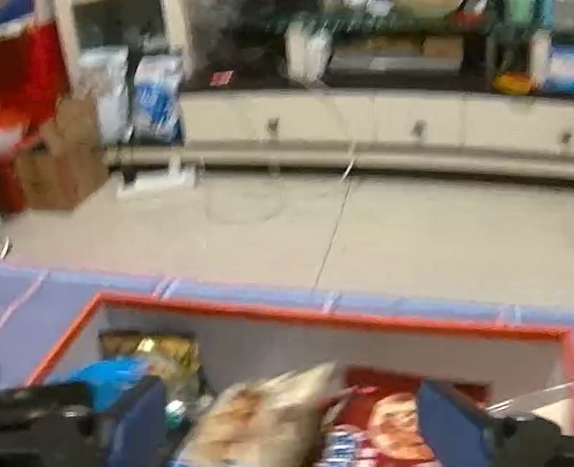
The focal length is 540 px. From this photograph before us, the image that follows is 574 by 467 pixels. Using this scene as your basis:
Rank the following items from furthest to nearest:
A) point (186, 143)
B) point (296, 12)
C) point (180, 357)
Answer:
point (186, 143) → point (296, 12) → point (180, 357)

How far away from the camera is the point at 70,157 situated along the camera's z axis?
153.6 cm

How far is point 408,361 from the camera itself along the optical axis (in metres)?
0.292

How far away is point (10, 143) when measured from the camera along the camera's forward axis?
160.9 centimetres

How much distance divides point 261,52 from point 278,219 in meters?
0.598

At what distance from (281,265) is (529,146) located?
734 millimetres

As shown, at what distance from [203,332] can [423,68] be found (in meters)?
1.277

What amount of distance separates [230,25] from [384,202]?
71.4 centimetres

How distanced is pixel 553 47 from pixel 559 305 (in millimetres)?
686

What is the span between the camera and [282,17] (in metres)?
1.489

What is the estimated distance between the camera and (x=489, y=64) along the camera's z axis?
1401mm

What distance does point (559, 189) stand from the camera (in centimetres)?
139.8

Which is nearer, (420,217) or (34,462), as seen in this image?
(34,462)

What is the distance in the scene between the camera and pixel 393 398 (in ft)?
0.724

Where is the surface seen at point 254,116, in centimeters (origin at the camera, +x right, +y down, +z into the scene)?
(-9.3, -33.1, 152.3)

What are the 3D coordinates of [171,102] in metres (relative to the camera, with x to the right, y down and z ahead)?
(-0.348, -0.399, 1.595)

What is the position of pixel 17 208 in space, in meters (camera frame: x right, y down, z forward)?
(-0.865, -0.085, 1.605)

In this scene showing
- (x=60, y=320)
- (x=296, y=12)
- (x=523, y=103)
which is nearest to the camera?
(x=60, y=320)

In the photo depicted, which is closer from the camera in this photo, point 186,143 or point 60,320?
point 60,320

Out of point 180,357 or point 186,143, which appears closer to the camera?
point 180,357

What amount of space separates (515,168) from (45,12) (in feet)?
5.097

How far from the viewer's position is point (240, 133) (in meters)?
1.561

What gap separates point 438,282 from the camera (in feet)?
3.703
